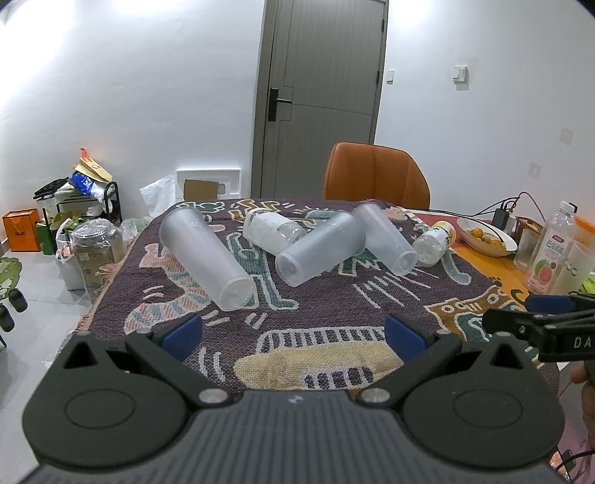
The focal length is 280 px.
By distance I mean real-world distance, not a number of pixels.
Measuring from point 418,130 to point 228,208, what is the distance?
4.171 ft

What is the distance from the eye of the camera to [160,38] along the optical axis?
48.49 inches

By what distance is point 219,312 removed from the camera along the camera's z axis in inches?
13.54

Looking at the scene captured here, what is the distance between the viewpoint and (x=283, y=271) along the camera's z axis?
0.412 meters

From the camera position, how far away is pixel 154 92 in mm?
1410

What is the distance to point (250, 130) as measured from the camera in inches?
66.50

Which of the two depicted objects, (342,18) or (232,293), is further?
(342,18)

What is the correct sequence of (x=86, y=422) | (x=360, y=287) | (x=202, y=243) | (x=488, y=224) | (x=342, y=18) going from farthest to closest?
1. (x=342, y=18)
2. (x=488, y=224)
3. (x=360, y=287)
4. (x=202, y=243)
5. (x=86, y=422)

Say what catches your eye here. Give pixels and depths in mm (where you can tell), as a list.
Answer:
- orange chair (376, 174): 1036 mm
- upright juice bottle (550, 249)

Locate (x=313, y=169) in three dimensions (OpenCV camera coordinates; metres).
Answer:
(0.131, -0.560, 1.907)

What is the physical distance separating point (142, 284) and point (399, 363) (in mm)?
369

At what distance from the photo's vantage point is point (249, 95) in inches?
61.98

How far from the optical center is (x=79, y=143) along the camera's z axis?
139.7 cm

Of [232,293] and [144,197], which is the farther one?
[144,197]

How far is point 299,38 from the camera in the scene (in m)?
1.434

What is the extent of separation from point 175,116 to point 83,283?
118.1 cm

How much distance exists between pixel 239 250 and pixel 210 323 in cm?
17.9

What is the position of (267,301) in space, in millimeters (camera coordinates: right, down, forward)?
(-37, 71, 374)
